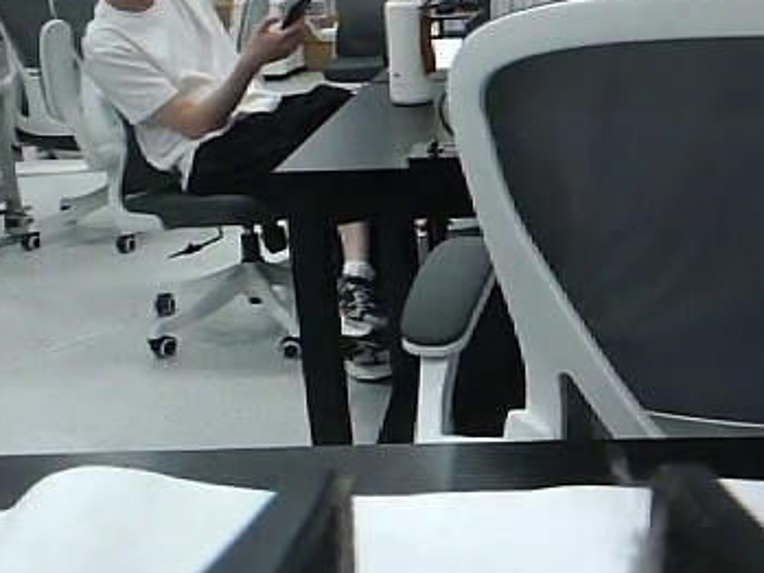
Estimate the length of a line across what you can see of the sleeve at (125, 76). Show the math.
Actual size ≈ 21.3 cm
Edge pixels: (87, 38), (158, 109)
Size in pixels = √((158 - 87)² + (109 - 38)²) = 100 px
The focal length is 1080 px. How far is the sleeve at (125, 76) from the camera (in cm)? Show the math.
Distance from the camera = focal length × actual size / size in pixels = 1080 × 21.3 / 100 = 230.0 cm
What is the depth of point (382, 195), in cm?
135.8
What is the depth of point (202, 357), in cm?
271.3
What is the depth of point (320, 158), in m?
1.435
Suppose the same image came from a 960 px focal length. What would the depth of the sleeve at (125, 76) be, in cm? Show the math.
Distance from the camera = focal length × actual size / size in pixels = 960 × 21.3 / 100 = 204.5 cm
